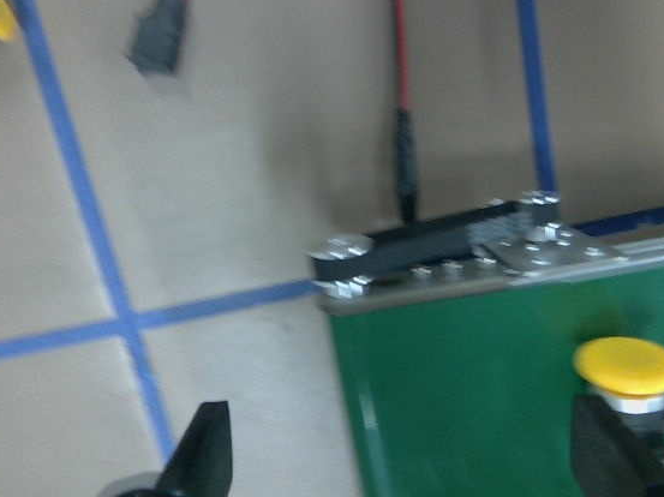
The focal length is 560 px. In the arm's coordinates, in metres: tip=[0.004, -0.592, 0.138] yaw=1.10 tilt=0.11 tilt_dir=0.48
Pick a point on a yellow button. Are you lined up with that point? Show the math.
Yellow button: at (626, 365)
Spot straight below the gripper: (366, 313)
Error right in the image ≈ 0.110 m
Error up in the image ≈ -0.025 m
Image right, in the arm's axes = (cos(yaw), sin(yaw)) = (cos(1.10), sin(1.10)) = (0.454, 0.891)
Image up, in the arm's axes = (-sin(yaw), cos(yaw)) = (-0.891, 0.454)
Move = error right × image right + error up × image up = 0.110 × (0.454, 0.891) + (-0.025) × (-0.891, 0.454) = (0.072, 0.087) m
Goal = tip + move = (0.004, -0.592) + (0.072, 0.087) = (0.076, -0.505) m
Distance to move = √(0.072² + 0.087²) = 0.113 m
Lined up (within 0.02 m)? 0.113 ≥ 0.02, so no
